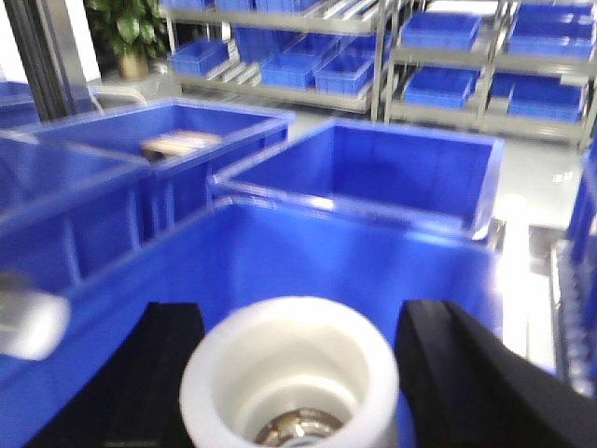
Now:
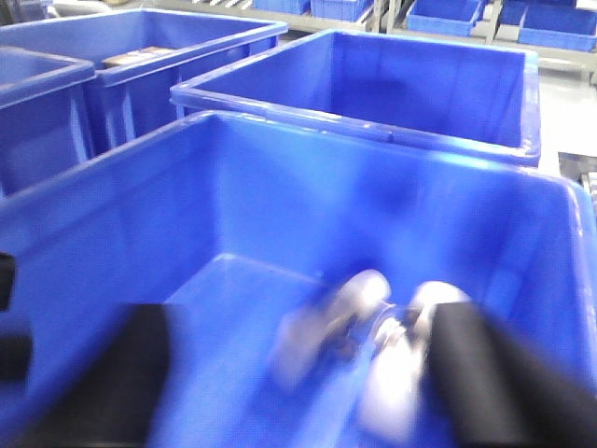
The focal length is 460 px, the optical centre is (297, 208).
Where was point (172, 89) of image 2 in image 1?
[210, 182]
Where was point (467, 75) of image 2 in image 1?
[447, 159]
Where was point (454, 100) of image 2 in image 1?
[437, 180]
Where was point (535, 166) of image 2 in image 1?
[483, 242]
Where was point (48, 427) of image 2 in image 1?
on the gripper
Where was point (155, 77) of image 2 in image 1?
[191, 169]
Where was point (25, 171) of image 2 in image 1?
[92, 245]
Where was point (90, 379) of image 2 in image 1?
on the gripper
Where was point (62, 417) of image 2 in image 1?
on the gripper
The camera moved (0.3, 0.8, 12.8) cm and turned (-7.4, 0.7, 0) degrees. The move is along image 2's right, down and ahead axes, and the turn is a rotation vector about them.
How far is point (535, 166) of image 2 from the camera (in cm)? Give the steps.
Match in image 1: (483, 242)
Lens distortion: small
Without the rotation = (483, 242) rotated by (7.4, -0.7, 0) degrees = (476, 182)
Shift in x = 476 - 535 = -59 px
Pixels from centre = 476 - 297 = 179 px
Depth = (focal length × move right - pixels from centre × move ahead) / shift = (460 × 0.3 - 179 × 12.8) / (-59) = (138 - 2291.2) / (-59) = -2153.2 / (-59) = 36.5 cm
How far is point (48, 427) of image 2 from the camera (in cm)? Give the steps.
Match in image 1: it moves with the camera, so can't triangulate
Depth ≈ 7.1 cm
